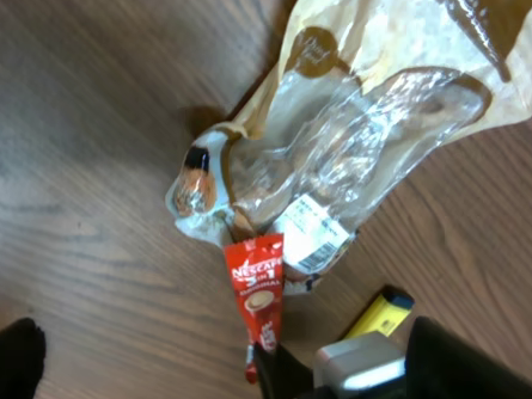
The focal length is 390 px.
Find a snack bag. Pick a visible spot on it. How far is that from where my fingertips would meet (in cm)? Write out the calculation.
Where the fingertips would meet: at (212, 340), depth: about 9.5 cm
Snack bag: at (419, 66), depth: about 18.1 cm
Forward = object depth - fingertip depth = 18.1 - 9.5 = 8.6 cm
Right of the fingertips: about 9.6 cm
Down from the fingertips: about -9.8 cm
Straight-line distance = sqrt(forward^2 + right^2 + down^2) = sqrt(8.6^2 + 9.6^2 + (-9.8)^2) = 16.2 cm
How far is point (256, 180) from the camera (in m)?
0.200
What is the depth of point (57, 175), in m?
0.216
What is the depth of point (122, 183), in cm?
22.3
